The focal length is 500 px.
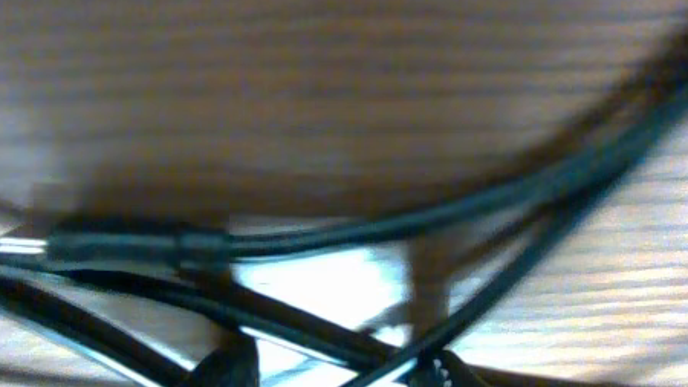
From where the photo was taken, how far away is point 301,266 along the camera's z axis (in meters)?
0.081

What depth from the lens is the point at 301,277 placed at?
8.2 centimetres

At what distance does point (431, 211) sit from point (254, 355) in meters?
0.041

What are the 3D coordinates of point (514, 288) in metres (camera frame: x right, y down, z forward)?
(0.030, 0.017, 0.088)

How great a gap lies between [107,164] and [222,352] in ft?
0.125

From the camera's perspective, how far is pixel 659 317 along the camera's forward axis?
96 mm

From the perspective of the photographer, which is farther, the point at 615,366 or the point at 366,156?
the point at 615,366

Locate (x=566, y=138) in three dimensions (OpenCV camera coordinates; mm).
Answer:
(33, -8, 76)

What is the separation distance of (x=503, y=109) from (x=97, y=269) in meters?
0.067

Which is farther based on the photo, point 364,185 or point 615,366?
point 615,366

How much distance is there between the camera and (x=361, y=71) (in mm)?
68

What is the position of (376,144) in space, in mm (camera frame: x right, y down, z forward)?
(5, -7, 73)

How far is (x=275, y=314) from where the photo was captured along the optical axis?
0.278 feet

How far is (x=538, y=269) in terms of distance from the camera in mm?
88

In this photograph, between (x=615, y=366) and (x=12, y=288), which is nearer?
(x=12, y=288)

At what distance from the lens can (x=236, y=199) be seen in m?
0.076

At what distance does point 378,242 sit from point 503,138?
0.081 feet

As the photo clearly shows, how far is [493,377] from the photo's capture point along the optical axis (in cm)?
9.8

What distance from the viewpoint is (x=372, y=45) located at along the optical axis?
6.7 centimetres

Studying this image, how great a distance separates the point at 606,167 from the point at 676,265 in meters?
0.028
